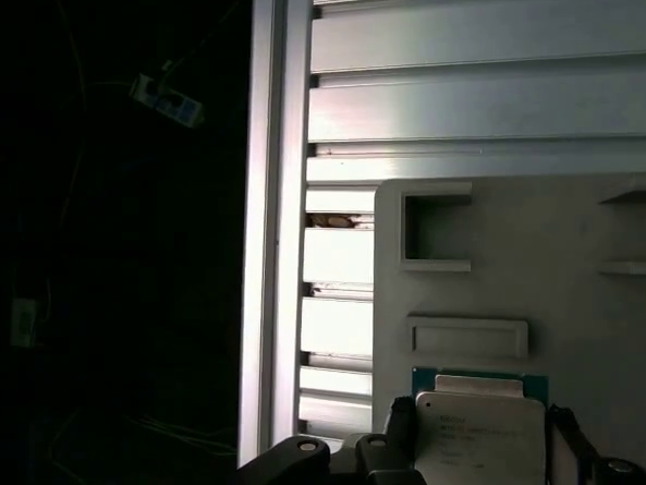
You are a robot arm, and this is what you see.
Range to the pale grey tray at pixel (592, 227)?
A) 20.4 centimeters
B) 44.7 centimeters
A
What's the range from the camera to the cpu at pixel (478, 450)?
A) 45.9 centimeters
B) 25.7 centimeters
C) 14.5 centimeters
C
In terms of depth, which comes first from the camera: the spot at pixel (212, 242) or the spot at pixel (558, 148)?
A) the spot at pixel (558, 148)
B) the spot at pixel (212, 242)
A
Compute the norm of the vector from the pale grey tray at pixel (592, 227) to the cpu at pixel (478, 450).
A) 12.4 centimeters
B) 23.0 centimeters
C) 6.7 centimeters
A
Estimate how far from the lens the spot at pixel (314, 347) is.
A) 24.5 centimeters
B) 53.8 centimeters
A
Camera-wise, the spot at pixel (348, 320) or the spot at pixel (551, 234), which is closer?
A) the spot at pixel (348, 320)
B) the spot at pixel (551, 234)
B
Which is the closer of the two, the slatted table at pixel (463, 98) or the spot at pixel (255, 484)?
A) the spot at pixel (255, 484)
B) the slatted table at pixel (463, 98)
A
Distance between the spot at pixel (633, 427) and the slatted table at pixel (463, 98) please
A) 32.9 centimeters
B) 18.1 centimeters
B
